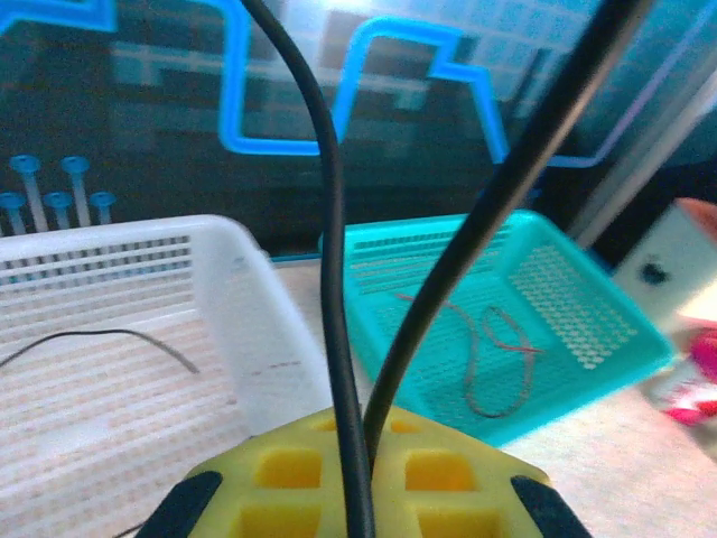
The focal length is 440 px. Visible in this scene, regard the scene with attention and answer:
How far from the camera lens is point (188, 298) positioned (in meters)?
0.451

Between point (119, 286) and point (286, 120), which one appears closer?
point (119, 286)

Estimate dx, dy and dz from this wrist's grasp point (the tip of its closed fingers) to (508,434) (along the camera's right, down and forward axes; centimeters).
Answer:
(11.7, 9.7, 25.0)

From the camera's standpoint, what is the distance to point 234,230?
16.55 inches

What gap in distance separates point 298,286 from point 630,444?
436mm

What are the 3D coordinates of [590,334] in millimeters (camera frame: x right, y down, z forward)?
(296, 84, 550)

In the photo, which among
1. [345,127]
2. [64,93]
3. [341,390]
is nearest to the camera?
[341,390]

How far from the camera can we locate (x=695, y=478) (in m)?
0.498

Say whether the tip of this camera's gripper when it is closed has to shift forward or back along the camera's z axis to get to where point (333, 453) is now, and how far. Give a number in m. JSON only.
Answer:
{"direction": "back", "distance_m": 0.024}

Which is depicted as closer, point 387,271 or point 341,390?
point 341,390

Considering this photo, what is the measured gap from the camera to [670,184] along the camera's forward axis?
693mm

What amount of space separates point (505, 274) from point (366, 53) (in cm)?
37.4

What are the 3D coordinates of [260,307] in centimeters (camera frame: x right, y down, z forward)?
(-8.7, 3.5, 38.8)

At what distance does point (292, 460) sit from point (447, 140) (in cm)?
53.6

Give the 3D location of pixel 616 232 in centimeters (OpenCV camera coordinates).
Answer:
(46.4, -6.4, 77.7)

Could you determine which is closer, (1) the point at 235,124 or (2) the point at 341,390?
(2) the point at 341,390

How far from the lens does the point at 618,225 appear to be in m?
0.772

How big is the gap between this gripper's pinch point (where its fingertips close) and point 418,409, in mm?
259

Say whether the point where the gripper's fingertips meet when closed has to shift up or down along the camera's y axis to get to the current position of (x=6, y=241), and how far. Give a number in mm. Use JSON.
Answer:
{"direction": "up", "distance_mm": 55}

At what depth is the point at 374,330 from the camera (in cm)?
38.2

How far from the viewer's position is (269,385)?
377 millimetres

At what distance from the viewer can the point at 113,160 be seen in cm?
40.7

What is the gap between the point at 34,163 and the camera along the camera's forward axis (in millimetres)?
381

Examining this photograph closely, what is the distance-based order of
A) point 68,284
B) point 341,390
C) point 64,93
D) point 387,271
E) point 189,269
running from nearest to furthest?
point 341,390 → point 64,93 → point 68,284 → point 189,269 → point 387,271

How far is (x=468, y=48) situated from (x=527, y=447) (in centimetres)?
43.5

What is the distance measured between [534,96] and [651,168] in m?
0.301
